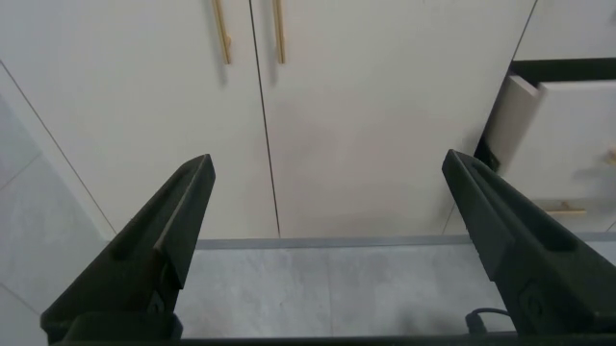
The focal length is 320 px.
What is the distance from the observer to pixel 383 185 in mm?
656

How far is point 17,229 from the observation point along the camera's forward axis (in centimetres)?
53.2

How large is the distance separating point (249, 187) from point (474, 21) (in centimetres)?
48.3

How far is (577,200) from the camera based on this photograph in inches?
27.18

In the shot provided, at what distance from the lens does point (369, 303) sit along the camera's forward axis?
74.9cm

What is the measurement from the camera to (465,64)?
494 millimetres

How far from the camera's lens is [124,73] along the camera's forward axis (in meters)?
0.489

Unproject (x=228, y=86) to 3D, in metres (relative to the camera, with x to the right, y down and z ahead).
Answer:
(-0.126, -0.146, 0.506)

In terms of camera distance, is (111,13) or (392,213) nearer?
(111,13)

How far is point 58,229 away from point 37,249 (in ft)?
0.166

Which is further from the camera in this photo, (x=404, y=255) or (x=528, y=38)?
(x=404, y=255)

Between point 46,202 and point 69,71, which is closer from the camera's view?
point 69,71

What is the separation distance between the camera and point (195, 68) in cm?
48.6

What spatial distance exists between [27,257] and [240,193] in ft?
1.269

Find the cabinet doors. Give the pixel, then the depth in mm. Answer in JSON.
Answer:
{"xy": [366, 114], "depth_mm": 547}

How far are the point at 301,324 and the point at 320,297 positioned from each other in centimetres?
7.8

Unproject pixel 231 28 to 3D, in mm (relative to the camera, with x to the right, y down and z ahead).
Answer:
(-108, -213, 448)

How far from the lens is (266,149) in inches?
23.14
